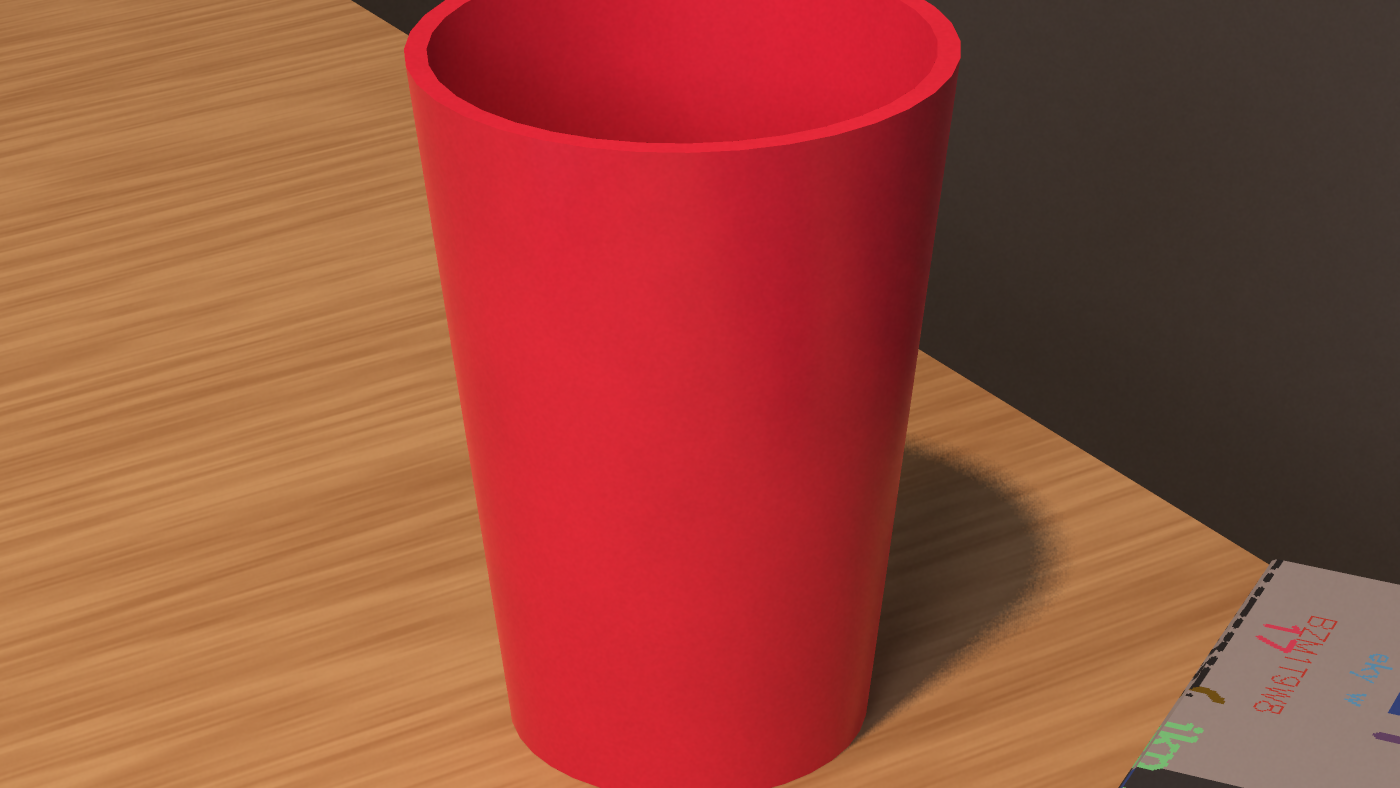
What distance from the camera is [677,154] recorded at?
45.7 cm

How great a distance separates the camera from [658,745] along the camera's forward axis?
0.508m

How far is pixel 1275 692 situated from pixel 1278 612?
17 millimetres

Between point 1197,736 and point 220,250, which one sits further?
point 220,250

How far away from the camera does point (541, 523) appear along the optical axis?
0.496 m

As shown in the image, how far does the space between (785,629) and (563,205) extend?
7.2 centimetres

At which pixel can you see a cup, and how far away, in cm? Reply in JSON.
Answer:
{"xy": [685, 356], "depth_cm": 47.3}

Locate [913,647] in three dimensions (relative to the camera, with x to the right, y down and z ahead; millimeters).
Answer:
(32, 38, 549)

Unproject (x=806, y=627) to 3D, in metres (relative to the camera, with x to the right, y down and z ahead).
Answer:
(0.014, 0.032, 0.503)

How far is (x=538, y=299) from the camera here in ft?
1.559

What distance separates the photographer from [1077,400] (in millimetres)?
933

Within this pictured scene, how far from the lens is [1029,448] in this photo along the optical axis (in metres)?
0.606

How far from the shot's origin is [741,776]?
1.679 ft

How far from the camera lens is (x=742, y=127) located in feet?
1.732

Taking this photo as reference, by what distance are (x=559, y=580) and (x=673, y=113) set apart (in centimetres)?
7.3

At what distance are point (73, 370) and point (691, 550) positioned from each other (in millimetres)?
182

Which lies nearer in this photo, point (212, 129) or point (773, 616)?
point (773, 616)

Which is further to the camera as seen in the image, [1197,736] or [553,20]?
[553,20]
